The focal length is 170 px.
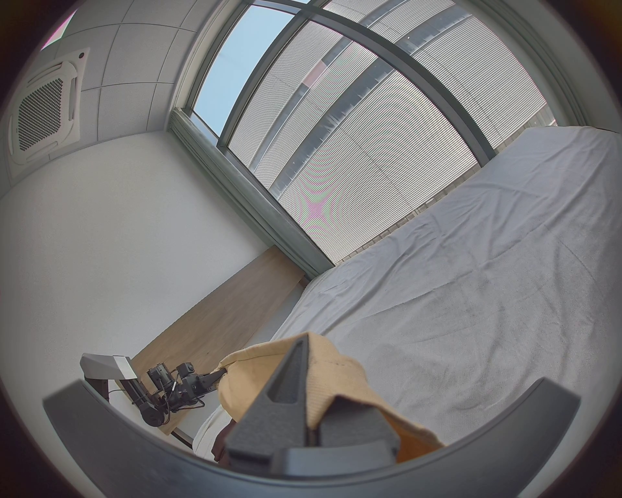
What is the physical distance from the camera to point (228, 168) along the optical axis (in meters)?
1.314

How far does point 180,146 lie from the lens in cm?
145.2

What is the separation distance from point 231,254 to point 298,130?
3.638ft

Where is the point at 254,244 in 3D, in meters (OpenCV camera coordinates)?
(-0.509, -0.039, 1.470)

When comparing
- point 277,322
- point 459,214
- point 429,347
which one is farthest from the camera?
point 277,322

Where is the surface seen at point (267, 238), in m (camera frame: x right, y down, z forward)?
(-0.394, -0.098, 1.503)

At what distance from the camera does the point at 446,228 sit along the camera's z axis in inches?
21.40

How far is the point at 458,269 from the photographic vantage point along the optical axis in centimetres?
35.9

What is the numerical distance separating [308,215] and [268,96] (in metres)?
1.088

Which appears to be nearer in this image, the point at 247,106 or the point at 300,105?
the point at 300,105

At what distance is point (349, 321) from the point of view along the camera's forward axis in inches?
22.89

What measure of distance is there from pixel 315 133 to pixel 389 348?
52.01 inches

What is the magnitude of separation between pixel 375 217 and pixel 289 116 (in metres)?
1.028

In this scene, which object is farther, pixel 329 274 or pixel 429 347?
pixel 329 274

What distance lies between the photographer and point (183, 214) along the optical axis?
1.156 metres

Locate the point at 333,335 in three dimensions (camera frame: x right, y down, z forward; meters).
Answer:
(0.085, 0.318, 0.578)

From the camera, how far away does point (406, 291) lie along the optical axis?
47.4cm

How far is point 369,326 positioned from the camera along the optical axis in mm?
478

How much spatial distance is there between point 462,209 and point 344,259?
97.3cm

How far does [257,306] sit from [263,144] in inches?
52.48

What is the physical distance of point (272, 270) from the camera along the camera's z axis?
1344mm

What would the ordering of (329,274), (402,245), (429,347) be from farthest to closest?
(329,274) → (402,245) → (429,347)

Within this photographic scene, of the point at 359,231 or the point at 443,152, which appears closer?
the point at 443,152
